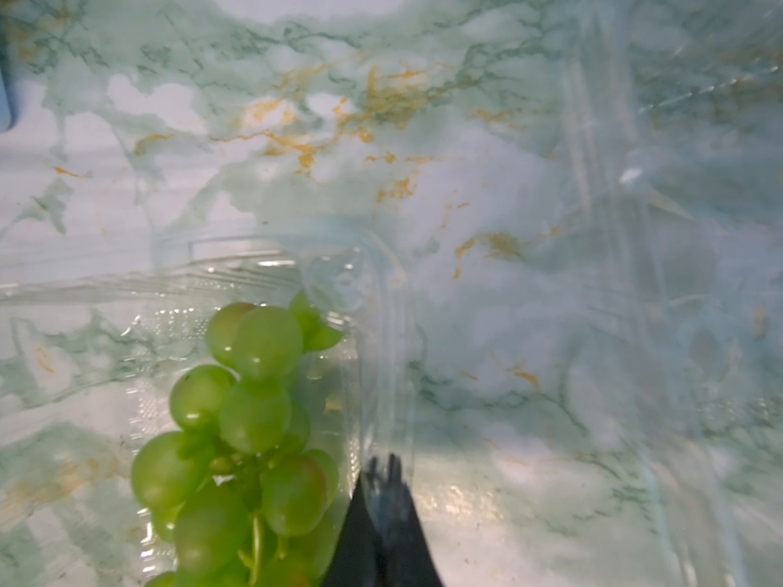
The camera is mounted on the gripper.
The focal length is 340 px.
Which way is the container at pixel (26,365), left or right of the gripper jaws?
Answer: That's left.
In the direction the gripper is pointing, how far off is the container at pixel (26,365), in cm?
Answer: Approximately 4.9cm.
